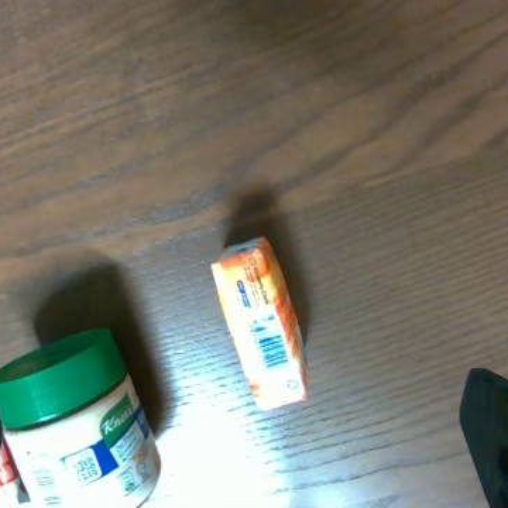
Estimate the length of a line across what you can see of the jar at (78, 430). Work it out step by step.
Actual size ≈ 6.2 cm
Edge pixels: (14, 457), (139, 406)
Size in pixels = √((139 - 14)² + (457 - 406)²) = 135 px
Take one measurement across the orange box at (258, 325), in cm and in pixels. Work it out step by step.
Actual size ≈ 3.0 cm
Edge pixels: (232, 334), (294, 314)
Size in pixels = √((294 - 232)² + (334 - 314)²) = 65 px
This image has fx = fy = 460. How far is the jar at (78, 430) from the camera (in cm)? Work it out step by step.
Distance = focal length · actual size / size in pixels = 460 · 6.2 / 135 = 21.1 cm
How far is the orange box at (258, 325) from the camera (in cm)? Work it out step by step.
Distance = focal length · actual size / size in pixels = 460 · 3.0 / 65 = 21.2 cm
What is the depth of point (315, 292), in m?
0.257
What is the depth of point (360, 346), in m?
0.259
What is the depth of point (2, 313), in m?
0.271
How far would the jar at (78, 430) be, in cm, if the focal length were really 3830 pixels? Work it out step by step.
Distance = focal length · actual size / size in pixels = 3830 · 6.2 / 135 = 175.9 cm
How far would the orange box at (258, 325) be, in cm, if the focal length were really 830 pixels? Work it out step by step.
Distance = focal length · actual size / size in pixels = 830 · 3.0 / 65 = 38.3 cm
